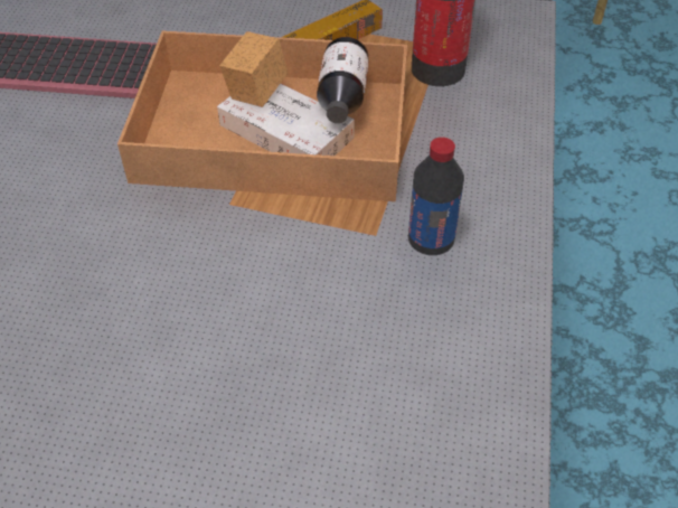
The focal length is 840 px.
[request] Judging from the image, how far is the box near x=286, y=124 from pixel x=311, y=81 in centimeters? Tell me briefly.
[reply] Straight line: 15.6 cm.
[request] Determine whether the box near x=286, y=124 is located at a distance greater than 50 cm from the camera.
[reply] Yes
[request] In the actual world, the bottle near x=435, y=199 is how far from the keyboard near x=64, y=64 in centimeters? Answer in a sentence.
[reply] It comes to 68.3 cm.
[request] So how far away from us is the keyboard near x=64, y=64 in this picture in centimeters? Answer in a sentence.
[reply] That's 134.7 cm.
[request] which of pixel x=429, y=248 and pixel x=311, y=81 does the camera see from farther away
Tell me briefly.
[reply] Looks like pixel x=311, y=81.
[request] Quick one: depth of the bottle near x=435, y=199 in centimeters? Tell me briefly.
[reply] About 102.9 cm.
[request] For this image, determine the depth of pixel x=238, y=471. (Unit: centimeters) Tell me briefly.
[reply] Roughly 91.3 cm.
